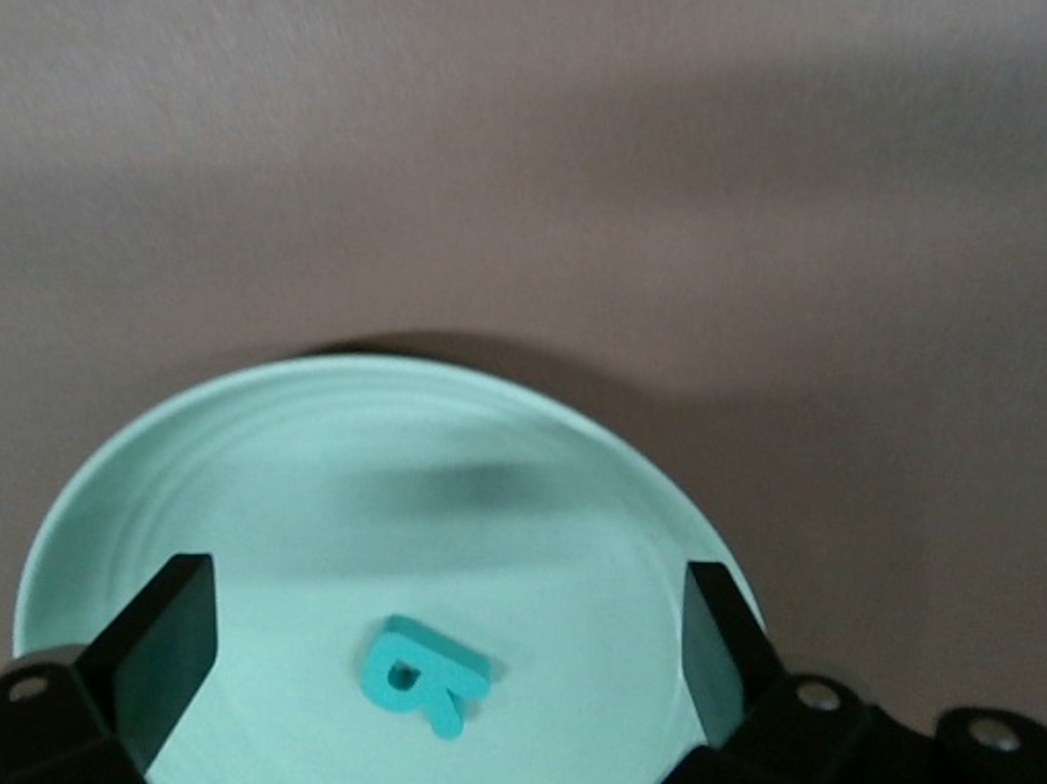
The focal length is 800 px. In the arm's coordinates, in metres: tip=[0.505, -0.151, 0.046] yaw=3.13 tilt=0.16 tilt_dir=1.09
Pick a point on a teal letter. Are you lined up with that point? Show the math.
Teal letter: pixel (423, 676)
Where the gripper would land: (475, 492)
Offset right in the picture ≈ -0.014 m
Offset up in the picture ≈ -0.053 m
Picture right, in the arm's axes = (cos(yaw), sin(yaw)) = (cos(3.13), sin(3.13)) = (-1.000, 0.012)
Picture up, in the arm's axes = (-sin(yaw), cos(yaw)) = (-0.012, -1.000)
Move = offset right × picture right + offset up × picture up = -0.014 × (-1.000, 0.012) + (-0.053) × (-0.012, -1.000) = (0.015, 0.053) m
Target = tip + move = (0.505, -0.151) + (0.015, 0.053) = (0.520, -0.098) m
Distance to move = √(0.015² + 0.053²) = 0.055 m
Lined up (within 0.02 m)? 0.055 ≥ 0.02, so no
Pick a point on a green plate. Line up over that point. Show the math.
Green plate: pixel (249, 497)
Where the gripper would land: (475, 492)
Offset right in the picture ≈ -0.062 m
Offset up in the picture ≈ -0.004 m
Picture right, in the arm's axes = (cos(yaw), sin(yaw)) = (cos(3.13), sin(3.13)) = (-1.000, 0.012)
Picture up, in the arm's axes = (-sin(yaw), cos(yaw)) = (-0.012, -1.000)
Move = offset right × picture right + offset up × picture up = -0.062 × (-1.000, 0.012) + (-0.004) × (-0.012, -1.000) = (0.062, 0.003) m
Target = tip + move = (0.505, -0.151) + (0.062, 0.003) = (0.567, -0.148) m
Distance to move = √(0.062² + 0.003²) = 0.062 m
Lined up before moving (within 0.02 m)? 0.062 ≥ 0.02, so no
